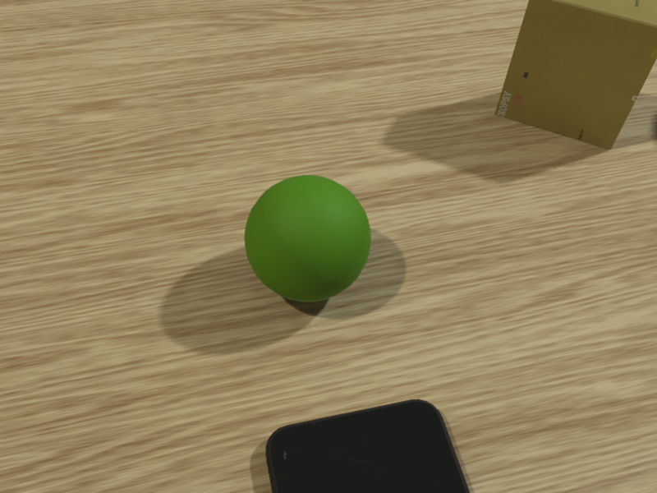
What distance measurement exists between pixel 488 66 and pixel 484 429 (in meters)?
0.254

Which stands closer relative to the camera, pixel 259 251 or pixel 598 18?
pixel 259 251

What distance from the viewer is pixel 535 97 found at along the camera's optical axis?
14.88 inches

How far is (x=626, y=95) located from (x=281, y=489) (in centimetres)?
27.1

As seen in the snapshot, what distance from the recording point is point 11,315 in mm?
296

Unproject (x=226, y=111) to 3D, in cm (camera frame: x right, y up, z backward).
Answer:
(-6.1, 8.1, -39.1)

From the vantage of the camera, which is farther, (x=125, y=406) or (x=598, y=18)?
(x=598, y=18)

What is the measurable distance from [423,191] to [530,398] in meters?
0.126

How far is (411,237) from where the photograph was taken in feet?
1.097

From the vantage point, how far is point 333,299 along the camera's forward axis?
308 millimetres

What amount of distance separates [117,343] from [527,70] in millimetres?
262

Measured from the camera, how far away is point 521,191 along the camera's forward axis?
1.175 ft

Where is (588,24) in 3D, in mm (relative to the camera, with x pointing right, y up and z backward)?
(133, 114, -335)

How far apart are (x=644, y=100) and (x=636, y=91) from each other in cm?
7.2

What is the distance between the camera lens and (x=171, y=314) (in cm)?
30.0

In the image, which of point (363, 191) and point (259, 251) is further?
point (363, 191)

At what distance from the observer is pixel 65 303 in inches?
11.86

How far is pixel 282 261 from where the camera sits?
270 millimetres

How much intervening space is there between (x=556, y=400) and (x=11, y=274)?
0.256 m

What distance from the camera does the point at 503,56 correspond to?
17.20 inches

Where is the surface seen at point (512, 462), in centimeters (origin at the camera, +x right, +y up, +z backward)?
(7.4, -8.6, -26.2)
